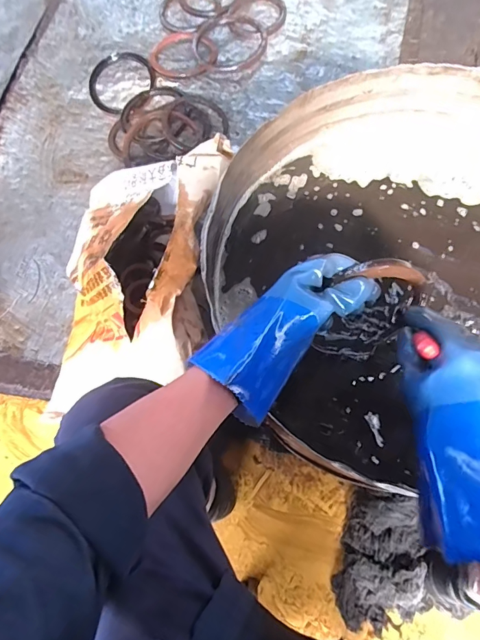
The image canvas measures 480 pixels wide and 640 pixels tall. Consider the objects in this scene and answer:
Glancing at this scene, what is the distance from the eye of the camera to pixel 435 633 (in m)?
0.707

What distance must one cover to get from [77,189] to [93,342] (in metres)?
0.427

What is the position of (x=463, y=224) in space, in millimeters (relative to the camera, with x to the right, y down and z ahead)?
(318, -136, 589)

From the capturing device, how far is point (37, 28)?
1.057 metres

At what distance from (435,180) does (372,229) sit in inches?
4.88

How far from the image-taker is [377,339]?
0.552 metres

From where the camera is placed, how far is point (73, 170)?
98.8cm

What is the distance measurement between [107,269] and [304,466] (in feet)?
1.672

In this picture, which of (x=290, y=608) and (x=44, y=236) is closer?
(x=290, y=608)

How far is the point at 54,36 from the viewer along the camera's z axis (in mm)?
1016

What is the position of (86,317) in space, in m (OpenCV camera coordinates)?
(-0.294, -0.005, 0.793)

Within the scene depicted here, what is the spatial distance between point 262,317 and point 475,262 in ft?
1.182

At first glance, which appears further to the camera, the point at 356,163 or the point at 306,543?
the point at 306,543

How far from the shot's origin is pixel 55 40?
3.331 feet

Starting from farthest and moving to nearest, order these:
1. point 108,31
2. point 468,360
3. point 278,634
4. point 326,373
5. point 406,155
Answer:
1. point 108,31
2. point 406,155
3. point 326,373
4. point 278,634
5. point 468,360

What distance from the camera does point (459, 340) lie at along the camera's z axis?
378 millimetres

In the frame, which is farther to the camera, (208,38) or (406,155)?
(208,38)

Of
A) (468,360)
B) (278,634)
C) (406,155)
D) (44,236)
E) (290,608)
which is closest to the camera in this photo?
(468,360)

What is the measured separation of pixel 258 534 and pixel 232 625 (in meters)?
0.396

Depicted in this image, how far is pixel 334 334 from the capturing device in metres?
0.554

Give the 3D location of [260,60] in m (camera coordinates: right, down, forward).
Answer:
(0.051, -0.628, 1.002)

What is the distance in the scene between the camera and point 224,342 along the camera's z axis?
386 millimetres

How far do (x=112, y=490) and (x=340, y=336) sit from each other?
1.169 ft
